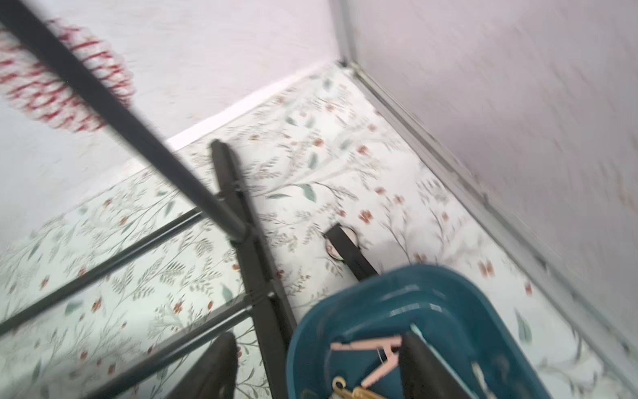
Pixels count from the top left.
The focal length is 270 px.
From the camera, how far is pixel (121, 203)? 19.7 inches
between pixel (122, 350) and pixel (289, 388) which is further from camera pixel (122, 350)
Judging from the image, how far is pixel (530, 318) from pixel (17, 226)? 33.9 inches
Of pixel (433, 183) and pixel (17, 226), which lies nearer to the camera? pixel (433, 183)
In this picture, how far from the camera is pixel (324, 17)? 20.4 inches
